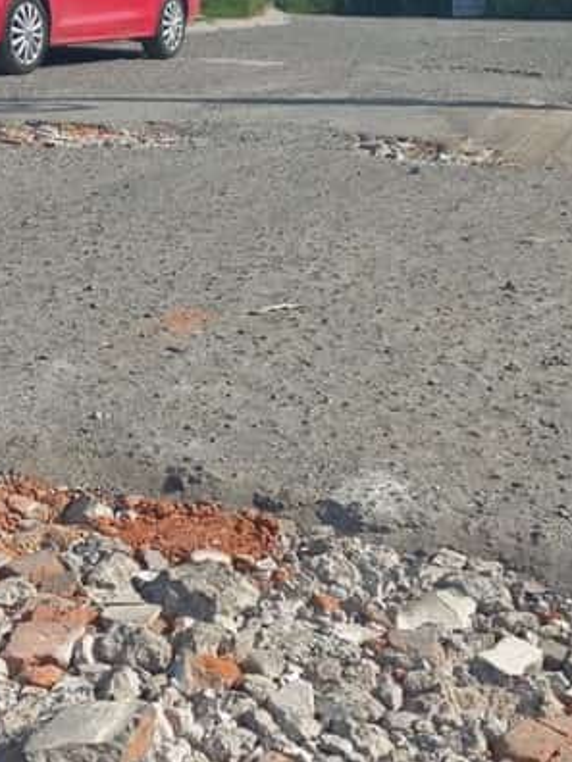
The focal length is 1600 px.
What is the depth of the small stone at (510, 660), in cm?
315.1
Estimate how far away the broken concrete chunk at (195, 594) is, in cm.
333.6
